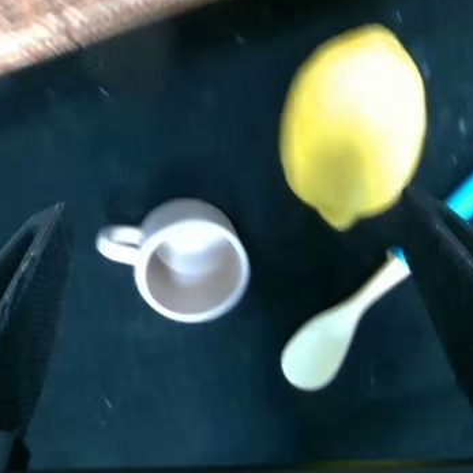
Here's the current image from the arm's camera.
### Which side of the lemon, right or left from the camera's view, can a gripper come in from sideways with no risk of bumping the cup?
right

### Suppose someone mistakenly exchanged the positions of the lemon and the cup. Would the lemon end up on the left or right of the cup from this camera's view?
left

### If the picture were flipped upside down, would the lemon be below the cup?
yes

